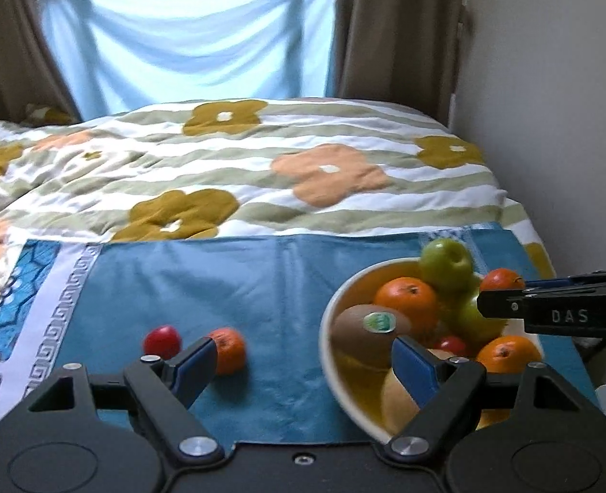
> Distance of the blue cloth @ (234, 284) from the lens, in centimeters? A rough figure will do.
About 36 centimeters from the camera.
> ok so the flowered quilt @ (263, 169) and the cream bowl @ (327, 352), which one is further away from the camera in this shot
Looks like the flowered quilt.
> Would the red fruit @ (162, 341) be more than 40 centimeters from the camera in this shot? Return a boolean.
false
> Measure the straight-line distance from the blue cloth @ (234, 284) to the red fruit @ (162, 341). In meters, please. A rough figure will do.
My estimate is 0.10 meters.
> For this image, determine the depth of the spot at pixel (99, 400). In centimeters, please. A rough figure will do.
Somewhere near 8 centimeters.
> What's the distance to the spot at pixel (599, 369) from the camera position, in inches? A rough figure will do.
Around 25 inches.
